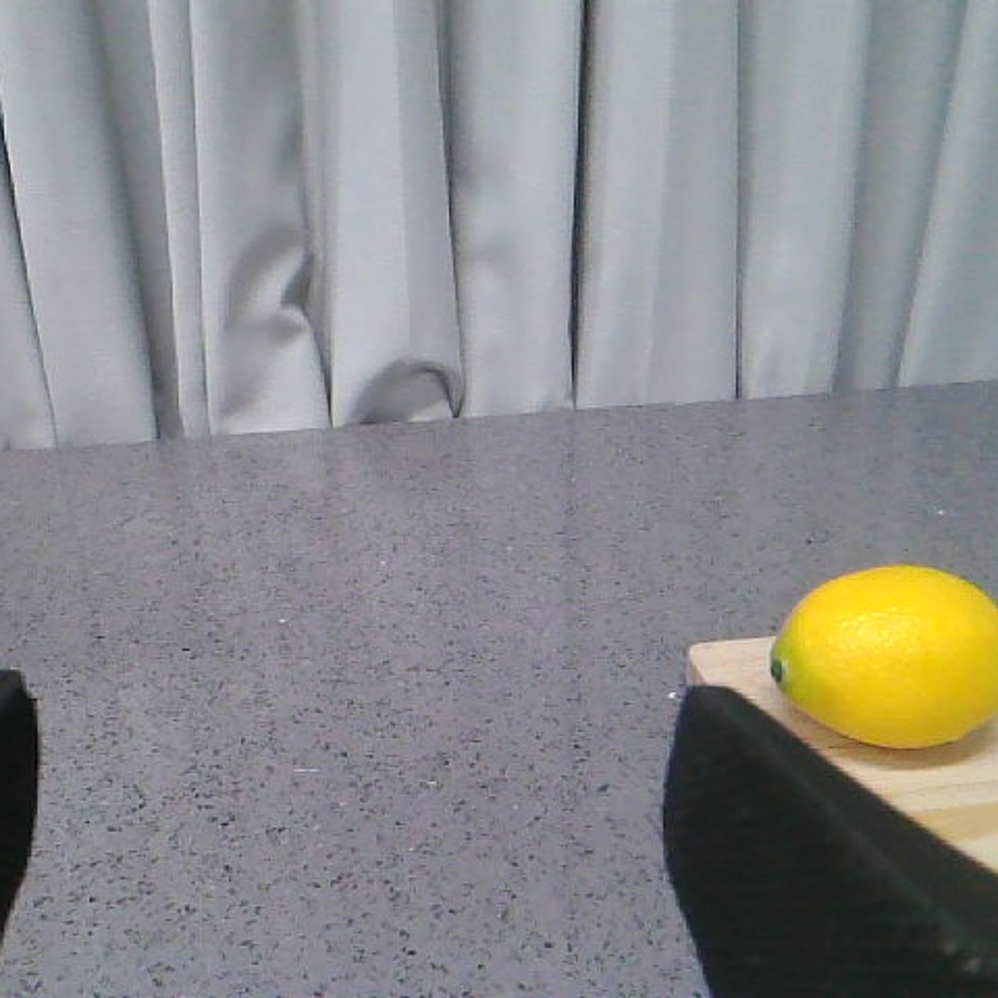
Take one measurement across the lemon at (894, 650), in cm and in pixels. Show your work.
True span ≈ 6.4 cm
Endpoints: (894, 566), (894, 747)
Span in the image = 747 - 566 = 181 px
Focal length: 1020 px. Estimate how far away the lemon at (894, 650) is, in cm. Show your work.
Depth = focal length × true span / span in the image = 1020 × 6.4 / 181 = 36.1 cm
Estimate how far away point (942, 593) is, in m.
0.37
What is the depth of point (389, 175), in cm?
67.7
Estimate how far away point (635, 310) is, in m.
0.72
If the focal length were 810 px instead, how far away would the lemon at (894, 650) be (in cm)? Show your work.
Depth = focal length × true span / span in the image = 810 × 6.4 / 181 = 28.6 cm
